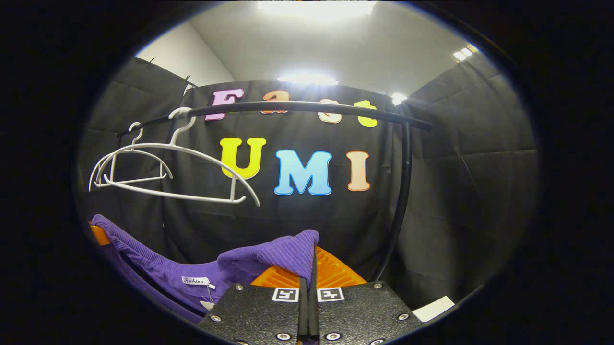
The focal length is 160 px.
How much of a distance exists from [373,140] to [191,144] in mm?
1382

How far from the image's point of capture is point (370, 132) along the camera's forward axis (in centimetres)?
103.7

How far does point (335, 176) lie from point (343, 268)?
0.917 m

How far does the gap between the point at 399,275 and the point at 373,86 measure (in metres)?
3.392

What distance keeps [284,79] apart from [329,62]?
5.661 ft

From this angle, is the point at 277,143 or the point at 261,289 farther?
the point at 277,143

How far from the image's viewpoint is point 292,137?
38.89 inches

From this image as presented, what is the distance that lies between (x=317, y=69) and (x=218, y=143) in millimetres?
2541

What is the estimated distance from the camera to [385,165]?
1.035 metres

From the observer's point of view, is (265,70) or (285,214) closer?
(285,214)

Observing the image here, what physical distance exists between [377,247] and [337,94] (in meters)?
1.426

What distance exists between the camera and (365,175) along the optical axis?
3.346 feet

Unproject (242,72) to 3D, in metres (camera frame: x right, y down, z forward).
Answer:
(-1.360, -2.457, 2.315)

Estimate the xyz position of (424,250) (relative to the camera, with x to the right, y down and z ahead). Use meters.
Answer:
(0.581, 0.421, 0.520)

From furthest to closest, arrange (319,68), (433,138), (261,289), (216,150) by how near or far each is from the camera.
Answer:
1. (319,68)
2. (216,150)
3. (433,138)
4. (261,289)

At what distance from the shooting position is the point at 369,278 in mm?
1035

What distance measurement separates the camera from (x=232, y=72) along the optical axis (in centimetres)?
225.4

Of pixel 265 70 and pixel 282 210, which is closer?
pixel 282 210

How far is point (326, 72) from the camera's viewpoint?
7.594 feet

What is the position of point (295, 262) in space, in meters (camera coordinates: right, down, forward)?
(-0.010, 0.074, 0.099)

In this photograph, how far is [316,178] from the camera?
38.33 inches

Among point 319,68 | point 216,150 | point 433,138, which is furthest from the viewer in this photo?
point 319,68

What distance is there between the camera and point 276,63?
2.114m
